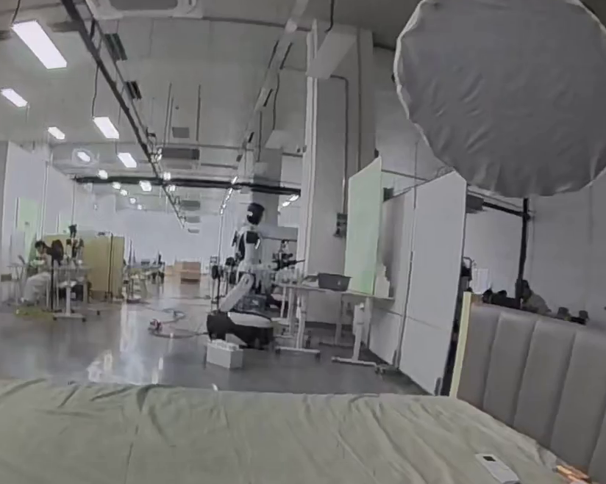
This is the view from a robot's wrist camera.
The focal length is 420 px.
From the look of it, the spot at (167, 256) is twenty-five feet from the camera.
The distance from the camera to the spot at (356, 363) comes out to fourteen feet.
Measured from the camera, the spot at (198, 27) is twenty-three feet away.
The camera is separated from the spot at (471, 321) by five feet.
In camera coordinates, the spot at (62, 114) has a depth of twenty-four feet.
In the real scene, the spot at (62, 114) and the spot at (356, 363) are separated by twenty-three feet, point to point.
Measured from the camera, the closer of the spot at (188, 155) and the spot at (26, 63) is the spot at (26, 63).
